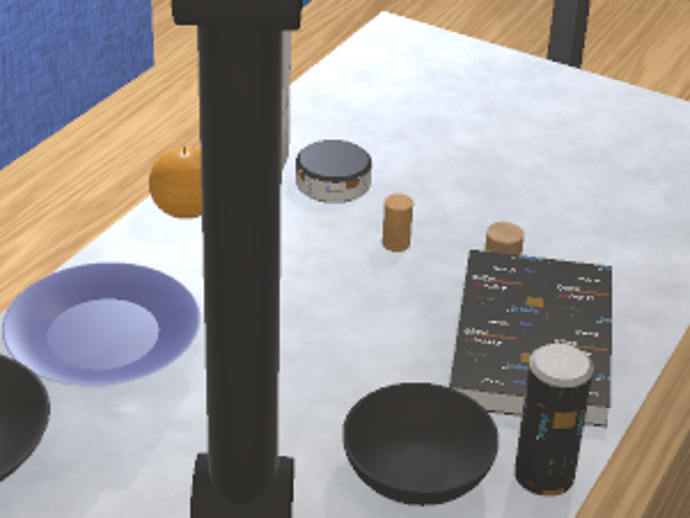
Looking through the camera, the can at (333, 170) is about 159 cm away.
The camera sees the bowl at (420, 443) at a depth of 130 cm.
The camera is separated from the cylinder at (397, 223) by 151 cm.
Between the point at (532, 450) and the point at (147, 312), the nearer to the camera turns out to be the point at (532, 450).
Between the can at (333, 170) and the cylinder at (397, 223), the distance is 12 cm.
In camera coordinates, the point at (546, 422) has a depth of 121 cm.
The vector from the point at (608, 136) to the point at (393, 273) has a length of 39 cm.
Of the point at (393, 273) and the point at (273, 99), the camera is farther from the point at (393, 273).
